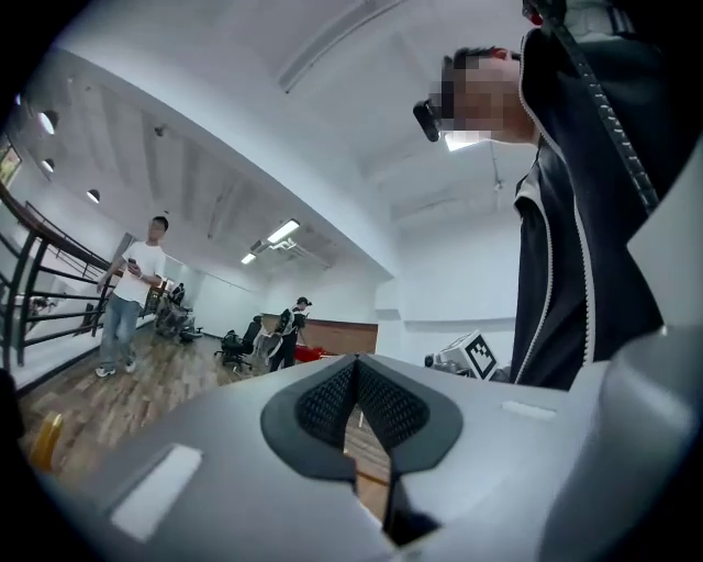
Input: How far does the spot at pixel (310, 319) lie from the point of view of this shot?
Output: It's roughly 3968 millimetres from the lens.
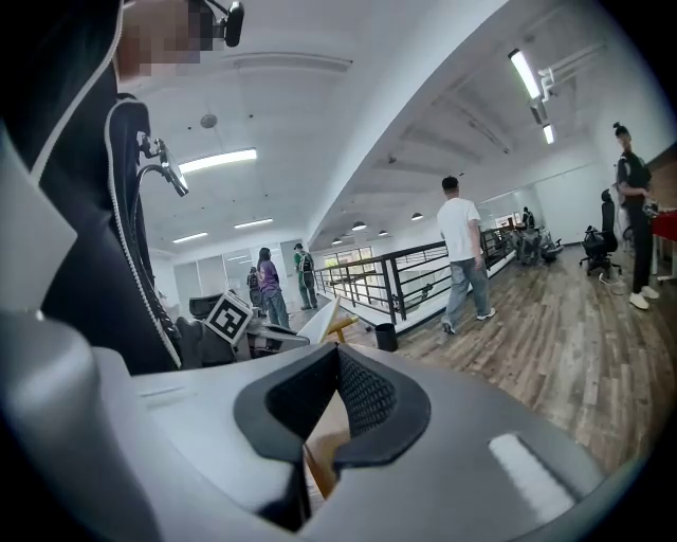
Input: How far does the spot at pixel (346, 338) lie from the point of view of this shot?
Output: It's roughly 2131 millimetres from the lens.
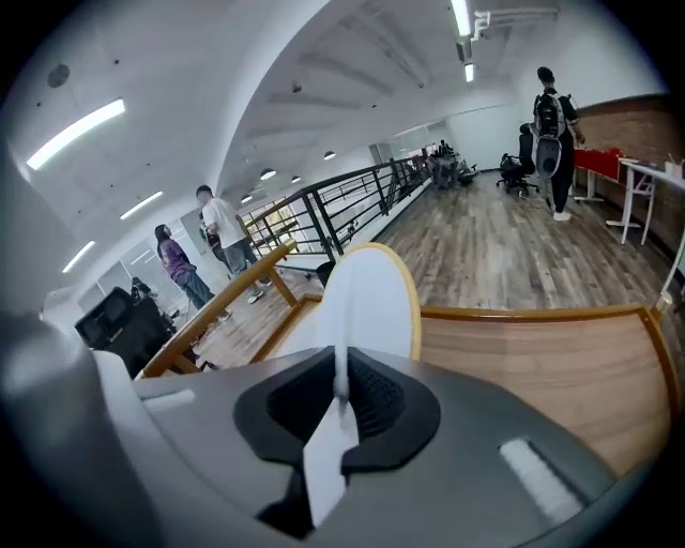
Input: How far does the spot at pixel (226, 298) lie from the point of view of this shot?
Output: It's roughly 249 millimetres from the lens.
